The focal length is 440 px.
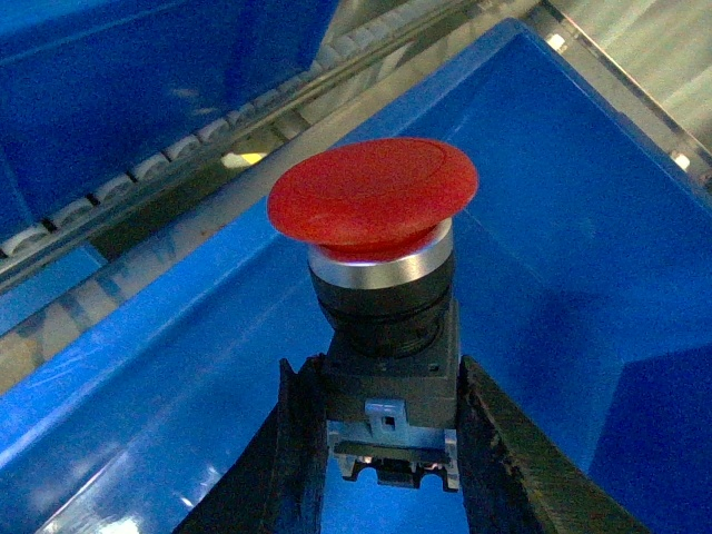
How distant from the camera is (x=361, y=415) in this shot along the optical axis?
3.64 inches

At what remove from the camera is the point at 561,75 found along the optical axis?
34.7 cm

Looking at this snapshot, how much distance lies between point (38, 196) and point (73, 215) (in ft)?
0.16

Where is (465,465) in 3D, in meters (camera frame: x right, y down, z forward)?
(0.021, 0.037, 0.084)

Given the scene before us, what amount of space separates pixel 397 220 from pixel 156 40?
24.9cm

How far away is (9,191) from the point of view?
259 millimetres

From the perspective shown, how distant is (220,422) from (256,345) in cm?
5.8

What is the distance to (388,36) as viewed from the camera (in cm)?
58.2

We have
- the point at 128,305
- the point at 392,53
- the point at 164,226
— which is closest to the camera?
the point at 128,305

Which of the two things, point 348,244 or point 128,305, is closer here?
point 348,244

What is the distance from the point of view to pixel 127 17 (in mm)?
221

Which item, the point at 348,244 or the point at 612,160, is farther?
the point at 612,160

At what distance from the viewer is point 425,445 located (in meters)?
0.09

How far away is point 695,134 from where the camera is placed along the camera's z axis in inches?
31.22

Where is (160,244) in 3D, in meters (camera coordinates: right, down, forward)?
(-0.143, -0.021, 0.322)

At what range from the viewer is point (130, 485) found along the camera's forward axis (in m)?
0.25

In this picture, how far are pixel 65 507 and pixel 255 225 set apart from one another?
0.20 m
